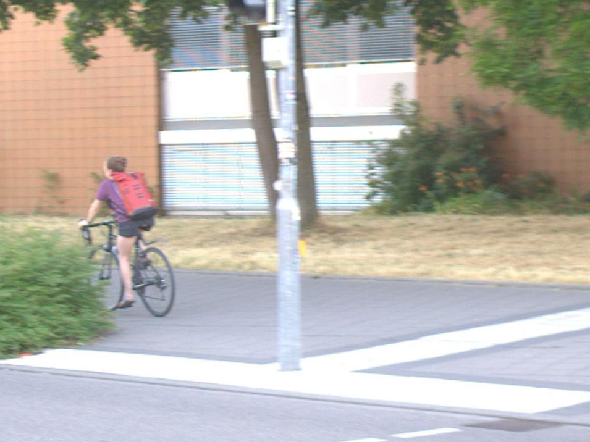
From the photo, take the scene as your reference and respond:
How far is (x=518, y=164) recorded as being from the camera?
1524 inches

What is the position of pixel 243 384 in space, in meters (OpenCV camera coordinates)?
(-0.38, 1.19, 15.55)

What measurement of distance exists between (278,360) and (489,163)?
850 inches

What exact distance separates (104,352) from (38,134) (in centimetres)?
2685

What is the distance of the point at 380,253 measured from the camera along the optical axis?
83.2 feet

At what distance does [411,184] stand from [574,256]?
14.2m

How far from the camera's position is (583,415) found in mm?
13506

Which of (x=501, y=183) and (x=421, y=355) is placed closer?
(x=421, y=355)

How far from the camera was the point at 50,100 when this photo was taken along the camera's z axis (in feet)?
145

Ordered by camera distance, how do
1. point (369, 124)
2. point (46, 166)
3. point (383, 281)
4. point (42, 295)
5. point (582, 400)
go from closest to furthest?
point (582, 400) → point (42, 295) → point (383, 281) → point (369, 124) → point (46, 166)

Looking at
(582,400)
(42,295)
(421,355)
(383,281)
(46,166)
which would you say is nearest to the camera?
(582,400)

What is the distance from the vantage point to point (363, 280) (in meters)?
23.3

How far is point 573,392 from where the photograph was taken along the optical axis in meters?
14.4

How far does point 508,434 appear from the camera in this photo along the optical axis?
12.7 meters

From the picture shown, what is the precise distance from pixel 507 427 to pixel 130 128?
3057cm

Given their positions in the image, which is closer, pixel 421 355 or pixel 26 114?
pixel 421 355

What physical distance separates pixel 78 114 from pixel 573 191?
11318 millimetres

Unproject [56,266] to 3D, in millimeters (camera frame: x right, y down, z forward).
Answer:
(-2130, 408, 18838)

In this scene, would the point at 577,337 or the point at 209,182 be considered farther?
the point at 209,182

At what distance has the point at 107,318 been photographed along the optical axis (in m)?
18.9

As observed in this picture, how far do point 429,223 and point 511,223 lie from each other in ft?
4.32

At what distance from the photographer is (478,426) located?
43.7ft

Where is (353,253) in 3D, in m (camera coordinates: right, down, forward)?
(0.71, 0.39, 25.72)
